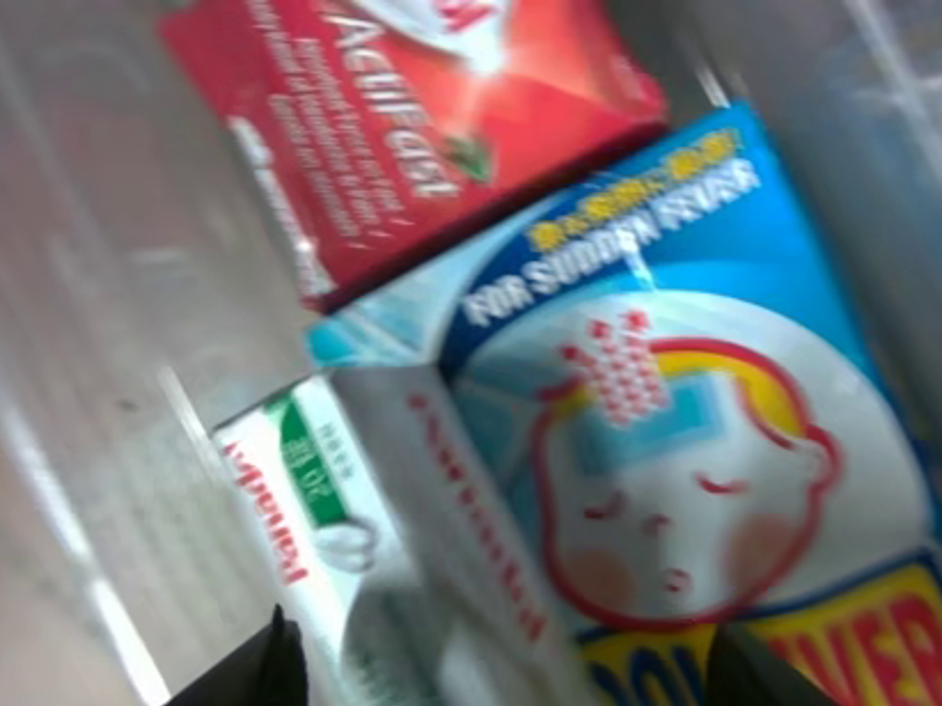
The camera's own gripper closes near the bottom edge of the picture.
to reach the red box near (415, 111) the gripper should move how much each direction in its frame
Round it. 2 cm to the left, 6 cm up, 8 cm forward
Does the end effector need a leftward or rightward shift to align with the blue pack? Right
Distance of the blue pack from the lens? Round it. 15 cm
